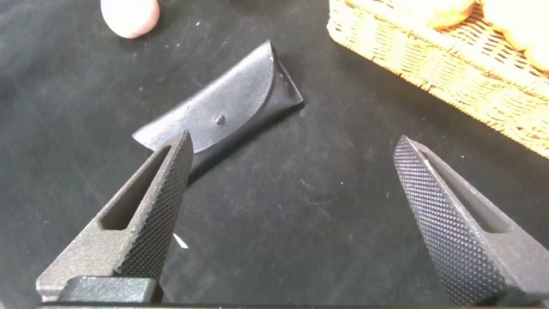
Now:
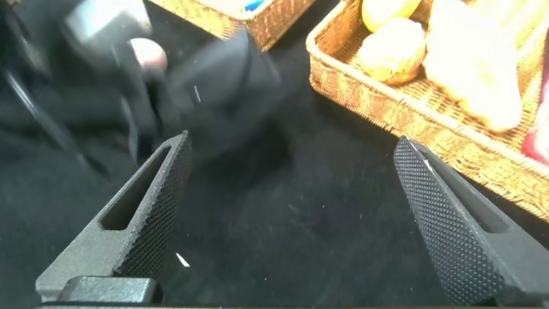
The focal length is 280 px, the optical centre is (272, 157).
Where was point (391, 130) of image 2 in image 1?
[430, 88]
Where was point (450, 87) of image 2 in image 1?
[517, 30]
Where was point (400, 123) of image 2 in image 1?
[444, 79]
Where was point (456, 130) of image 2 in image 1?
[528, 89]
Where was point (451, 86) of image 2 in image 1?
[519, 28]
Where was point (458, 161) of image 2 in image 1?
[519, 129]
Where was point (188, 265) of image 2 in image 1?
[186, 246]
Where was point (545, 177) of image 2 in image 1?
out of view
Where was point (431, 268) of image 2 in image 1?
hidden
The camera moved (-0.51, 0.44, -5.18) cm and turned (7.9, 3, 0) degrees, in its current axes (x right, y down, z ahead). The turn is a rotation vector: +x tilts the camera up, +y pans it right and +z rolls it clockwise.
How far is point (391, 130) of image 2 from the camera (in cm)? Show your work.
Same point in image 1: (430, 88)
Lens distortion: small
With the camera's turn undone = (430, 88) rotated by (-7.9, -3, 0) degrees = (408, 129)
Shift in x = 408 − 391 = 17 px
Pixels from centre = 408 − 272 = 136 px
Depth = (focal length × move right − pixels from centre × move ahead) ÷ shift = (280 × (-0.51) − 136 × (-5.18)) ÷ 17 = (-142.8 − (-704.48)) ÷ 17 = 561.68 ÷ 17 = 33.0 cm
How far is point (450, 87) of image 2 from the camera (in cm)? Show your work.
Same point in image 1: (517, 30)
Lens distortion: small
With the camera's turn undone = (517, 30) rotated by (-7.9, -3, 0) degrees = (481, 78)
Shift in x = 481 − 450 = 31 px
Pixels from centre = 481 − 272 = 209 px
Depth = (focal length × move right − pixels from centre × move ahead) ÷ shift = (280 × (-0.51) − 209 × (-5.18)) ÷ 31 = (-142.8 − (-1082.62)) ÷ 31 = 939.82 ÷ 31 = 30.3 cm
